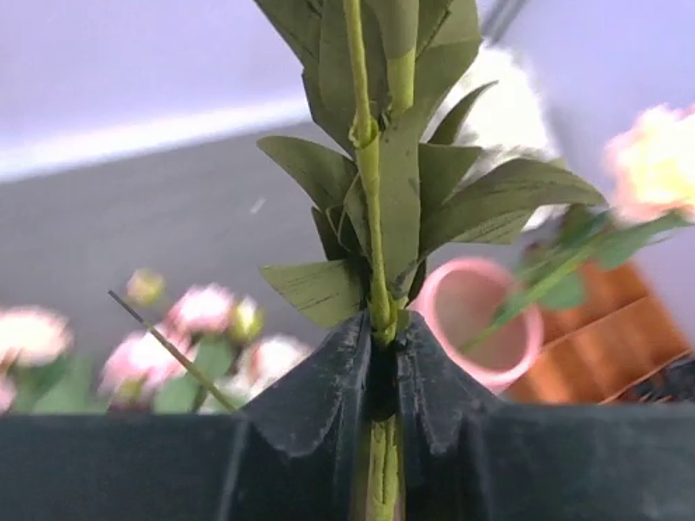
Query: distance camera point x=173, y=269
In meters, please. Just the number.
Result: 0.642
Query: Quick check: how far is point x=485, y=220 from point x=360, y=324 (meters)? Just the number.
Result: 0.034
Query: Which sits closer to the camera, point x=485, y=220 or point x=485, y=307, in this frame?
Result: point x=485, y=220
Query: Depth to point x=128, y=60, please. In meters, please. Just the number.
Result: 0.608
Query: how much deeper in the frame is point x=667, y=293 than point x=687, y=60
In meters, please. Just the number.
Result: 0.106
